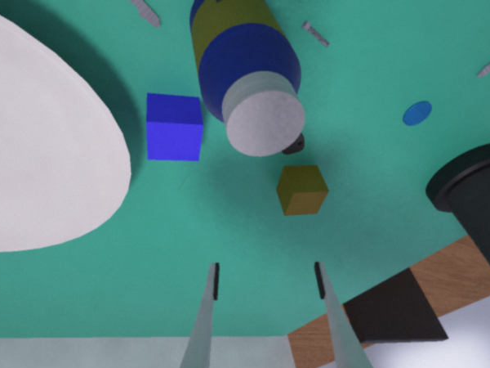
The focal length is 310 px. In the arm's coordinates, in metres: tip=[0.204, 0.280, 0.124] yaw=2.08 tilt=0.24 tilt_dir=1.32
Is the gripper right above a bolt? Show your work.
Bolt: pixel (314, 33)
Spot straight below the gripper: (227, 108)
Error right in the image ≈ 0.053 m
Error up in the image ≈ 0.047 m
Image right, in the arm's axes = (cos(yaw), sin(yaw)) = (cos(2.08), sin(2.08)) = (-0.487, 0.873)
Image up, in the arm's axes = (-sin(yaw), cos(yaw)) = (-0.873, -0.487)
Move = error right * image right + error up * image up = 0.053 * (-0.487, 0.873) + 0.047 * (-0.873, -0.487) = (-0.067, 0.023) m
Goal = tip + move = (0.204, 0.280) + (-0.067, 0.023) = (0.137, 0.303) m
Length of the move = sqrt((-0.067)^2 + 0.023^2) = 0.071 m
Lined up (within 0.02 m)? 0.071 >= 0.02, so no
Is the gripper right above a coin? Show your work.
Coin: pixel (416, 113)
Spot straight below the gripper: (227, 108)
Error right in the image ≈ 0.151 m
Error up in the image ≈ -0.023 m
Image right, in the arm's axes = (cos(yaw), sin(yaw)) = (cos(2.08), sin(2.08)) = (-0.487, 0.873)
Image up, in the arm's axes = (-sin(yaw), cos(yaw)) = (-0.873, -0.487)
Move = error right * image right + error up * image up = 0.151 * (-0.487, 0.873) + (-0.023) * (-0.873, -0.487) = (-0.053, 0.143) m
Goal = tip + move = (0.204, 0.280) + (-0.053, 0.143) = (0.151, 0.423) m
Length of the move = sqrt((-0.053)^2 + 0.143^2) = 0.153 m
Lined up (within 0.02 m)? 0.153 >= 0.02, so no
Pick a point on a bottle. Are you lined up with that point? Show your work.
Bottle: pixel (247, 74)
Spot straight below the gripper: (227, 108)
Error right in the image ≈ -0.002 m
Error up in the image ≈ 0.069 m
Image right, in the arm's axes = (cos(yaw), sin(yaw)) = (cos(2.08), sin(2.08)) = (-0.487, 0.873)
Image up, in the arm's axes = (-sin(yaw), cos(yaw)) = (-0.873, -0.487)
Move = error right * image right + error up * image up = -0.002 * (-0.487, 0.873) + 0.069 * (-0.873, -0.487) = (-0.059, -0.035) m
Goal = tip + move = (0.204, 0.280) + (-0.059, -0.035) = (0.145, 0.245) m
Length of the move = sqrt((-0.059)^2 + (-0.035)^2) = 0.069 m
Lined up (within 0.02 m)? 0.069 >= 0.02, so no
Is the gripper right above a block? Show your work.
Block: pixel (173, 127)
Spot straight below the gripper: (227, 108)
Error right in the image ≈ -0.037 m
Error up in the image ≈ 0.012 m (measured in the arm's xy plane; from this camera angle, the point appears below the landing spot)
Image right, in the arm's axes = (cos(yaw), sin(yaw)) = (cos(2.08), sin(2.08)) = (-0.487, 0.873)
Image up, in the arm's axes = (-sin(yaw), cos(yaw)) = (-0.873, -0.487)
Move = error right * image right + error up * image up = -0.037 * (-0.487, 0.873) + 0.012 * (-0.873, -0.487) = (0.008, -0.038) m
Goal = tip + move = (0.204, 0.280) + (0.008, -0.038) = (0.212, 0.242) m
Length of the move = sqrt(0.008^2 + (-0.038)^2) = 0.039 m
Lined up (within 0.02 m)? 0.039 >= 0.02, so no
